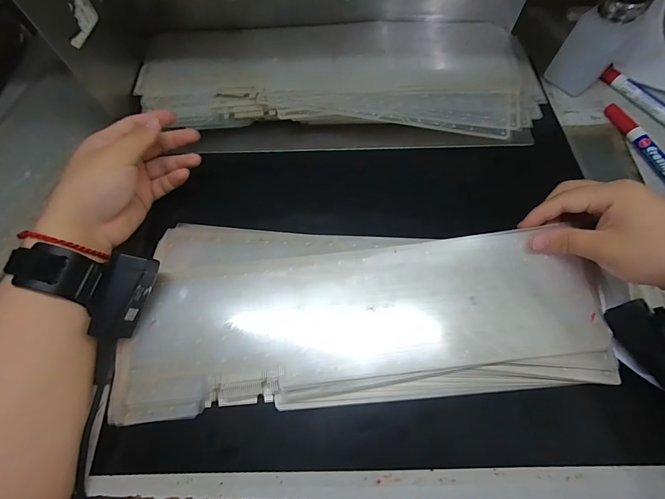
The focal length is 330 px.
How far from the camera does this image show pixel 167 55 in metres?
0.42

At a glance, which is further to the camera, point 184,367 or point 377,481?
point 184,367

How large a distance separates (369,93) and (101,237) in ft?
1.00

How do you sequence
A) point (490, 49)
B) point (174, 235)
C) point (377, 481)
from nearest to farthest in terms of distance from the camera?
point (377, 481)
point (174, 235)
point (490, 49)

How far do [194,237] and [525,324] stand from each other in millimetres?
323

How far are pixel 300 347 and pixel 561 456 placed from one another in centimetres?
22.4

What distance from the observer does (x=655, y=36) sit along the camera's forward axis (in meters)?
0.39

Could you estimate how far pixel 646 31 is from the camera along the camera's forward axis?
39.0 cm

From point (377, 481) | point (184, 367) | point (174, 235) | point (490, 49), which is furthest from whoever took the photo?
point (490, 49)

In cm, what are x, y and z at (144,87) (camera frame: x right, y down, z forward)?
(-21.8, -18.8, 38.7)

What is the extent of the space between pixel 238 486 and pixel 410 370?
0.16 metres

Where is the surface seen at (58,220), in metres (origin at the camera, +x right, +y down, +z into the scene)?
(-0.218, -0.023, 0.265)

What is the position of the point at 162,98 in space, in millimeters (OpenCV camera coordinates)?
(-192, -170, 376)

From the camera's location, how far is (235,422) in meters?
0.27

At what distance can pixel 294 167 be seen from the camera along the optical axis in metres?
0.41

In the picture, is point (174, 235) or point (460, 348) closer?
point (460, 348)

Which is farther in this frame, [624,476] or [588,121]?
[588,121]

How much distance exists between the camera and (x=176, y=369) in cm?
27.9

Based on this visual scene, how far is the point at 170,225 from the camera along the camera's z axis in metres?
0.35

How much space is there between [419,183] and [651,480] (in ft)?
1.10

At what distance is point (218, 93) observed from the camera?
0.38 metres

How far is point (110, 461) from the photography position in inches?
10.39

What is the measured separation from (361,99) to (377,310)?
0.23 meters
